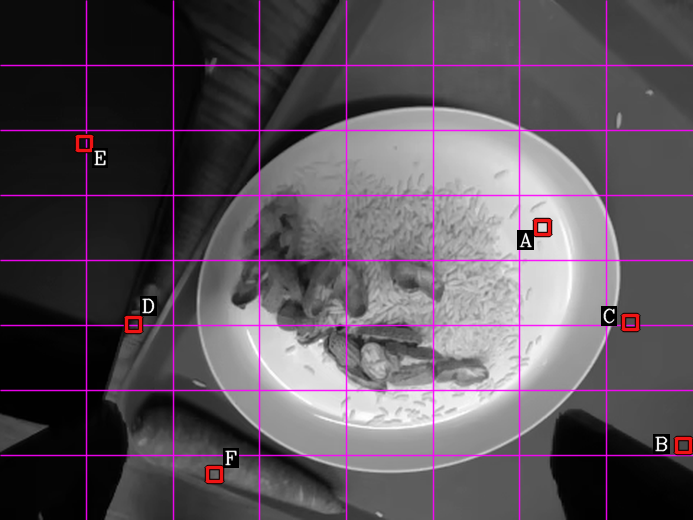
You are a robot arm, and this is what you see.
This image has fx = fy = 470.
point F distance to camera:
23.9 cm
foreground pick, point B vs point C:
point C
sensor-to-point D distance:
23.1 cm
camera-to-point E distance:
19.2 cm
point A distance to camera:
21.0 cm
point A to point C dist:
8.0 cm
